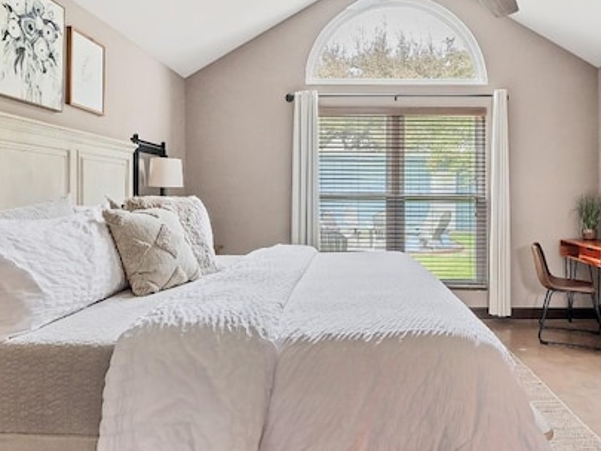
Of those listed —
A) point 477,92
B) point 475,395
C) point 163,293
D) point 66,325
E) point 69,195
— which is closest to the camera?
point 475,395

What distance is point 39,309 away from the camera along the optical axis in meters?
1.65

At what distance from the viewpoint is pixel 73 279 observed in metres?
1.82

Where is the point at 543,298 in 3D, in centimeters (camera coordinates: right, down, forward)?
(231, 69, 446)

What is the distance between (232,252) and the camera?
4726 mm

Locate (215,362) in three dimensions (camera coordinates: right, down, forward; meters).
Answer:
(-0.23, 0.37, 1.40)

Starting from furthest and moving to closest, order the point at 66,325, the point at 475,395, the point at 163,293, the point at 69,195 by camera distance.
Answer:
the point at 69,195
the point at 163,293
the point at 66,325
the point at 475,395

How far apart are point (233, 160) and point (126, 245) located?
2.60 m

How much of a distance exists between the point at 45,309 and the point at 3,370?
0.21 meters

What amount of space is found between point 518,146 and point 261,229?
2.56 metres

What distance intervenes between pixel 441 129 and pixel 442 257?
1230mm

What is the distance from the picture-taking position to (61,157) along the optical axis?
274cm

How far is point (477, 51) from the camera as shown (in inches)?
173

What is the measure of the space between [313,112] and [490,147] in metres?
1.70

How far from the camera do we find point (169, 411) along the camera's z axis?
1391mm

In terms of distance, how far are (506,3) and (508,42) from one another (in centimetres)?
222

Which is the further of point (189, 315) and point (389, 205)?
point (389, 205)

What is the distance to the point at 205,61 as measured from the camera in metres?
4.54

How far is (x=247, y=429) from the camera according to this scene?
1.34 meters

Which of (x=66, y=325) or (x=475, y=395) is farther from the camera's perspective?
(x=66, y=325)

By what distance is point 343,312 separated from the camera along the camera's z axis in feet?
5.40

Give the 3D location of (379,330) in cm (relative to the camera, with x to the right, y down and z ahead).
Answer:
(24, 31, 147)
